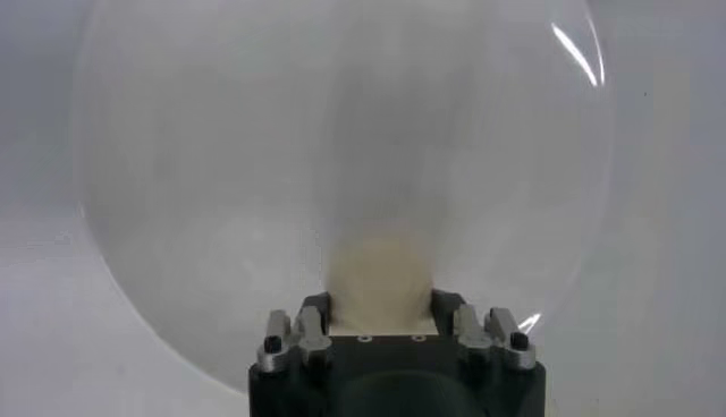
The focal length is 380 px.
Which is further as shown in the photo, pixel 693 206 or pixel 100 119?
pixel 693 206

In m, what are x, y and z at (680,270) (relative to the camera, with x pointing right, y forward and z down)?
(0.265, 0.312, 0.046)

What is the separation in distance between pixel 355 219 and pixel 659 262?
0.856ft

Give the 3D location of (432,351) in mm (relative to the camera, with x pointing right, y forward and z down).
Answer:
(28, 156, 57)

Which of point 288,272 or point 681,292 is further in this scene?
point 681,292

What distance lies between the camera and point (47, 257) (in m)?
0.209

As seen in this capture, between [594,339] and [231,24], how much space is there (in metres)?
0.350

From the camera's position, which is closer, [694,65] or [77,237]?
[77,237]

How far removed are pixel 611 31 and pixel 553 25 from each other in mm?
66

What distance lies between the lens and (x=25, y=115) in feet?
0.640

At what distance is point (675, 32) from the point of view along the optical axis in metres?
0.268

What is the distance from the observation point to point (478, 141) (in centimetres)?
24.5

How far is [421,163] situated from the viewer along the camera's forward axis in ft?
0.794

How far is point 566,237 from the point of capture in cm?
25.9

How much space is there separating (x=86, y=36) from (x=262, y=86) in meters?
0.086

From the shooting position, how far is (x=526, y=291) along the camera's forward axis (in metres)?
0.267

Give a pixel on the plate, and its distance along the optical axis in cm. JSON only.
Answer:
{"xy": [228, 170], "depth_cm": 21.6}

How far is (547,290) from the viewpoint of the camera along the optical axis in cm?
26.8
